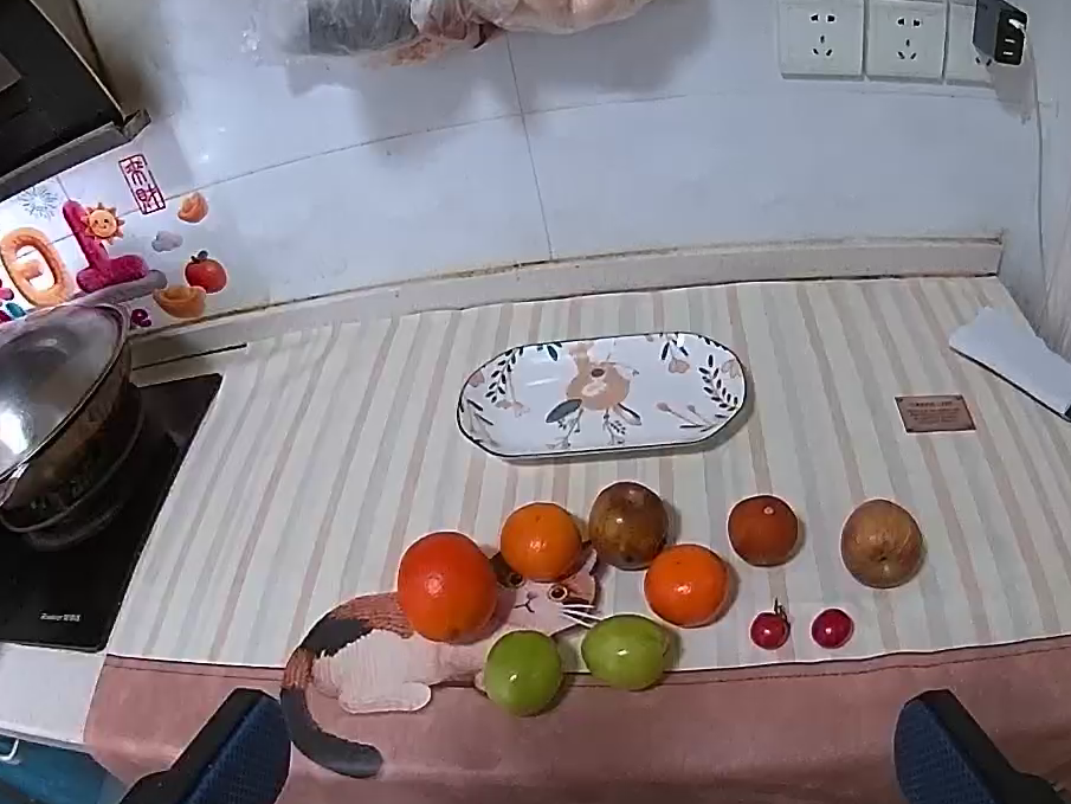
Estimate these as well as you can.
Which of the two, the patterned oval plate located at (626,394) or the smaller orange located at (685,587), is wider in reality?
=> The patterned oval plate
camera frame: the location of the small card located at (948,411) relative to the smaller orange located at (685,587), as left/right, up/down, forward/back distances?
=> Right: 28.4 centimetres; up: 14.8 centimetres; forward: 13.0 centimetres
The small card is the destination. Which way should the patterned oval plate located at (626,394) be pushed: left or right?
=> Right
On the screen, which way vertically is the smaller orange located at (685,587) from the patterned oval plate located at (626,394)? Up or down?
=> Down
